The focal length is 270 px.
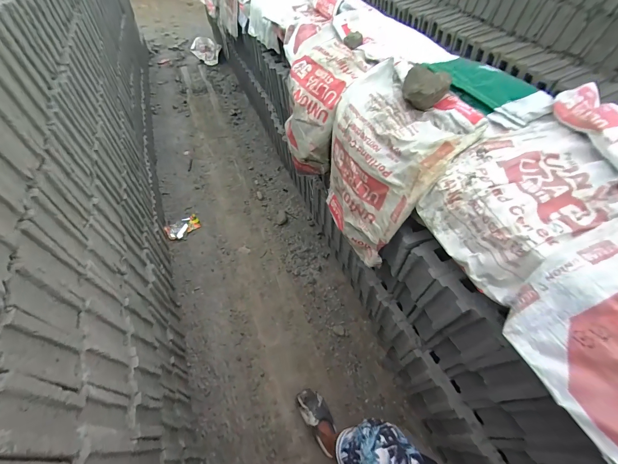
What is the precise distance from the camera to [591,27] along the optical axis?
1.486 m

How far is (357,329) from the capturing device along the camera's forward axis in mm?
1470

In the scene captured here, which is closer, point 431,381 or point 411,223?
point 411,223

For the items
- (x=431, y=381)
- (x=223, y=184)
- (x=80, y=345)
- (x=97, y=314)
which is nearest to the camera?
(x=80, y=345)

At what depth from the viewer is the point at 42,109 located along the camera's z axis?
780 millimetres

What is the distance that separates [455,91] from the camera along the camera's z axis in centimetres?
79.0

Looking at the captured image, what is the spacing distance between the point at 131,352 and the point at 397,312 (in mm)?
895

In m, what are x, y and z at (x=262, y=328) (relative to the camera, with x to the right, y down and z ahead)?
(-0.248, 0.514, 1.443)

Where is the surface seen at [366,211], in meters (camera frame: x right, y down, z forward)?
(0.177, -0.065, 0.835)

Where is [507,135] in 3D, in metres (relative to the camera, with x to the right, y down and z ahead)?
(0.473, -0.231, 0.648)

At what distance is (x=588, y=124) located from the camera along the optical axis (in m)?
0.587

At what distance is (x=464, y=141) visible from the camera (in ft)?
1.974

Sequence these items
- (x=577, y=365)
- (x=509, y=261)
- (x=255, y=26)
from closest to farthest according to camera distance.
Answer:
(x=577, y=365)
(x=509, y=261)
(x=255, y=26)

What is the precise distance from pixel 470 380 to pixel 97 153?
149.8 centimetres

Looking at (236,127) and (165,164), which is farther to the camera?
(236,127)

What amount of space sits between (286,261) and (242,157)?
1187mm

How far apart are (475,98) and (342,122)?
0.369m

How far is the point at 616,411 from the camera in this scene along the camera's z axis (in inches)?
15.48

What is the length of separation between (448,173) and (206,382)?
52.76 inches

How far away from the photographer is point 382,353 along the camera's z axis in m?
1.381

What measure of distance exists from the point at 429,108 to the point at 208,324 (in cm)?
140.3

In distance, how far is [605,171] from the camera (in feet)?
1.878

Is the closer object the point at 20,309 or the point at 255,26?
the point at 20,309
